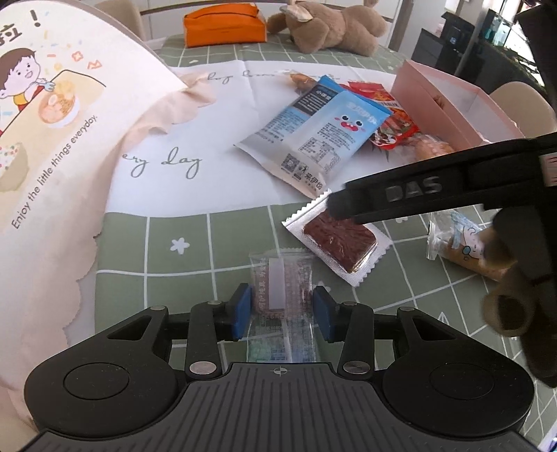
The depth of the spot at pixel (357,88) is 33.0 cm.
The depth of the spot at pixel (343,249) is 18.6 cm.
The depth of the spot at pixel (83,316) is 14.5 cm.
